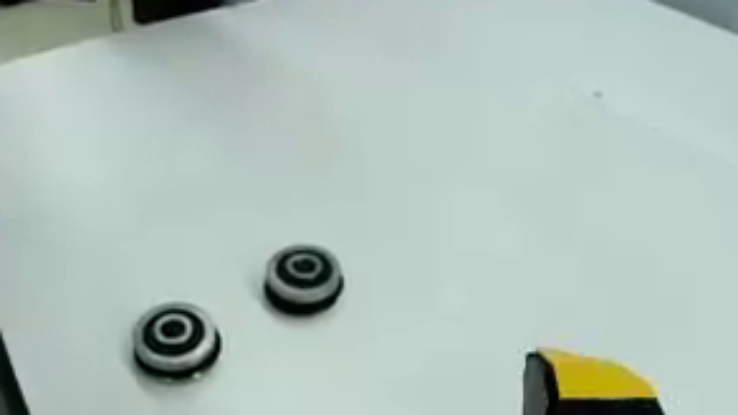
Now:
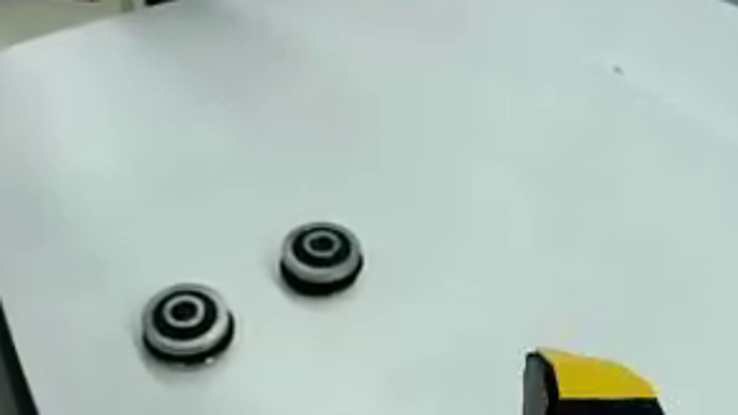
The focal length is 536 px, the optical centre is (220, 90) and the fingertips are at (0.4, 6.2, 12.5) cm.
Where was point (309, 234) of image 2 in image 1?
[292, 256]
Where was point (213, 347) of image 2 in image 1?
[200, 363]
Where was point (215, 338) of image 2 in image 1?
[202, 354]
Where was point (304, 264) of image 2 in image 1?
[287, 285]
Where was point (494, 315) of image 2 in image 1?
[473, 333]
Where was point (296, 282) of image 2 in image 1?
[280, 302]
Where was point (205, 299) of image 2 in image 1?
[193, 318]
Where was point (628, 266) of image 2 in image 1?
[606, 286]
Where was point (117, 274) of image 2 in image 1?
[107, 290]
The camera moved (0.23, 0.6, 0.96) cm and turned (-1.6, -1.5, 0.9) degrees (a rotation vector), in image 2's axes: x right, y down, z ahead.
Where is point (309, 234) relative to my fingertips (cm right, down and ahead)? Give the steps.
Same point in image 1: (292, 256)
Lens distortion: small
Without the rotation = (292, 256) rotated by (1.6, 1.5, -0.9) degrees = (308, 239)
Parallax in y = 239 − 234 = 5 px, too small to triangulate
Depth ≈ 27.4 cm
Right of the camera ≈ 4.7 cm
Down from the camera ≈ 7.6 cm
From the fingertips = (right, down, depth) − fingertips = (4.7, 7.6, 27.4) − (0.4, 6.2, 12.5) = (4.3, 1.4, 14.9) cm
Between the fingers? no
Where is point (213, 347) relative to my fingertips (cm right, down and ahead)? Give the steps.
Same point in image 1: (200, 363)
Lens distortion: too large to triangulate
Depth ≈ 22.2 cm
Right of the camera ≈ -0.3 cm
Down from the camera ≈ 11.6 cm
From the fingertips = (right, down, depth) − fingertips = (-0.3, 11.6, 22.2) − (0.4, 6.2, 12.5) = (-0.7, 5.4, 9.7) cm
Between the fingers? no
